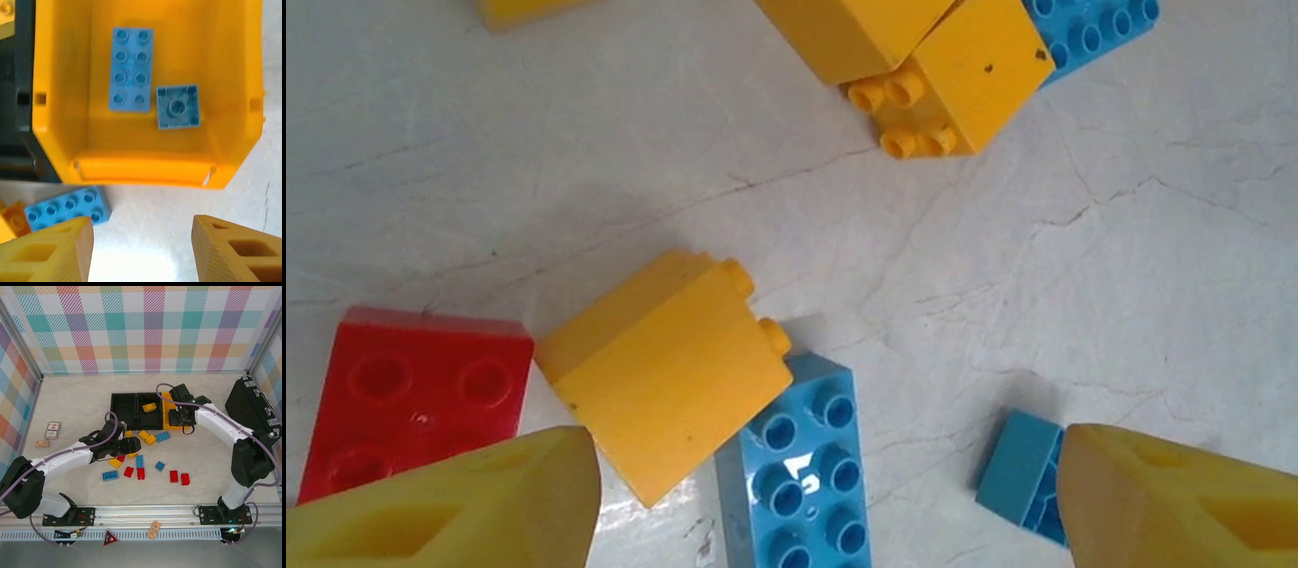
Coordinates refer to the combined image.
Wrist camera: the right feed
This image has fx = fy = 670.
For the fingers to line up with the slanted yellow brick at (662, 370), the hand should shift 31 millimetres to the left.
The forward distance from the fingertips along the gripper's axis to the slanted yellow brick at (662, 370) is 34 millimetres.
